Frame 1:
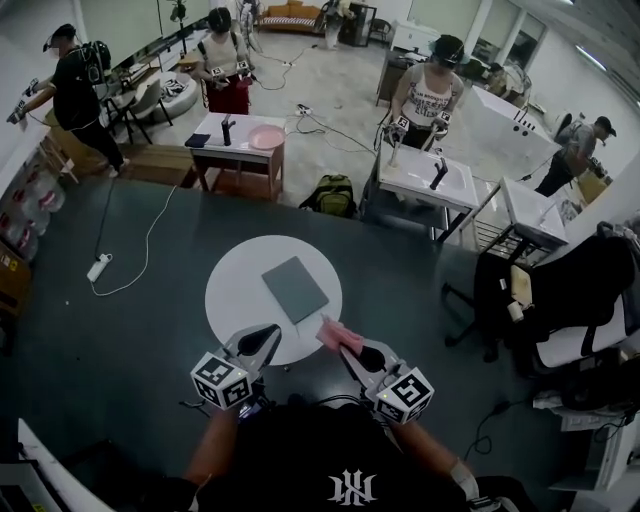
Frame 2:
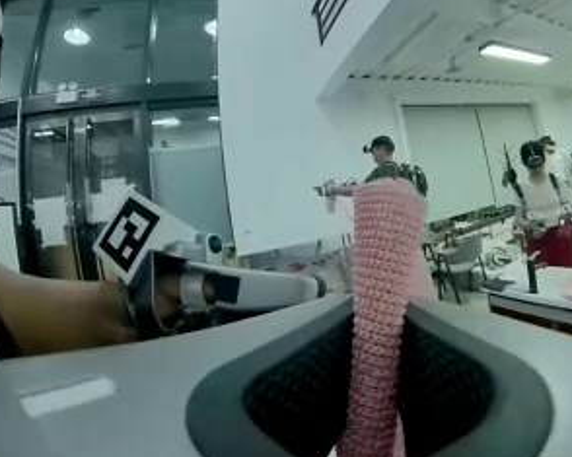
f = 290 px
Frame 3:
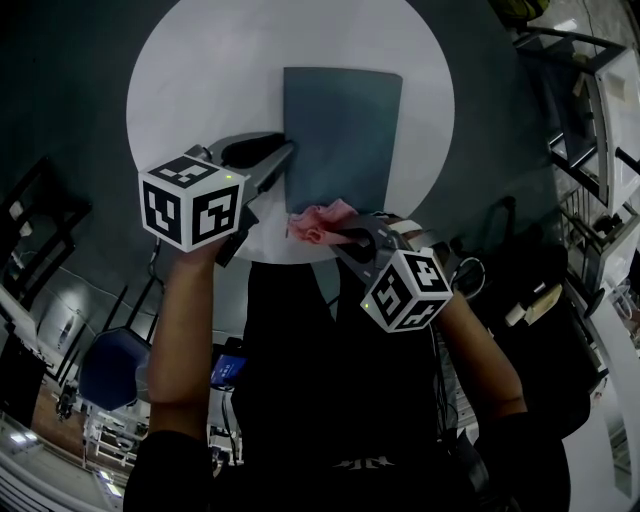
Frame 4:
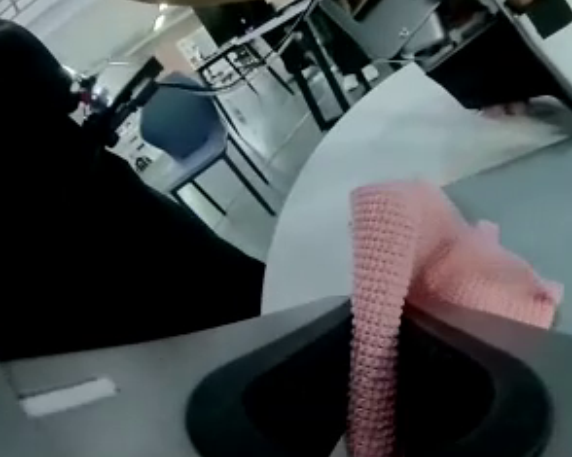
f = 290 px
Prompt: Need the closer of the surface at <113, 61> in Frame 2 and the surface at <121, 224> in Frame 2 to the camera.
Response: the surface at <121, 224> in Frame 2

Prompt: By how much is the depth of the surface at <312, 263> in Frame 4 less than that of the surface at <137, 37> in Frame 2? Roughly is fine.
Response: 11 feet

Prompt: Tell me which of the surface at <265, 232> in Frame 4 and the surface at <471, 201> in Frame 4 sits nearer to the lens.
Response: the surface at <471, 201> in Frame 4

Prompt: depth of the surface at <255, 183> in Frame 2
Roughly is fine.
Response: 12 feet

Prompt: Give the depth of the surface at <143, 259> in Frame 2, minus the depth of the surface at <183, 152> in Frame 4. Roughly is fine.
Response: -5 feet

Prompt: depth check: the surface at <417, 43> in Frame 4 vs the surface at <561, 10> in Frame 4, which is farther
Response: the surface at <417, 43> in Frame 4

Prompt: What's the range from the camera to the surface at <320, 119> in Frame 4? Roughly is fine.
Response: 6 feet

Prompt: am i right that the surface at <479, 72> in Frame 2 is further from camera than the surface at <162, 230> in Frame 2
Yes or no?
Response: yes

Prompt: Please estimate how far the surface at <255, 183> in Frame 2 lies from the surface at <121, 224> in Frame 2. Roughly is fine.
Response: 11 feet

